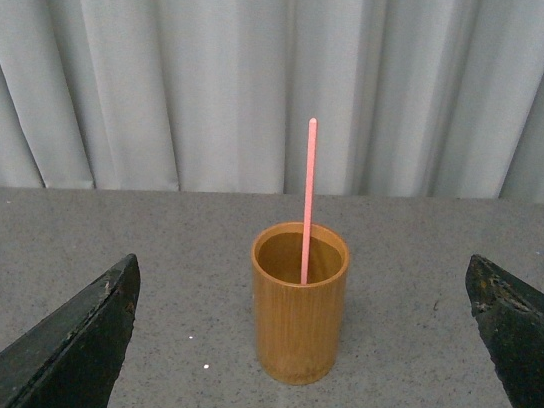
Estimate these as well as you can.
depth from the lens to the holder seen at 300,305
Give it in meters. About 0.313m.
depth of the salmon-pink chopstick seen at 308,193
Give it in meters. About 0.361m.
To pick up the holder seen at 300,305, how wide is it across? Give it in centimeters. It's about 7.5cm across.
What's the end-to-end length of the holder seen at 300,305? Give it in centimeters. Roughly 14.8cm.
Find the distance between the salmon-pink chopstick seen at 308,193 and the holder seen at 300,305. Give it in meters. It comes to 0.099m.
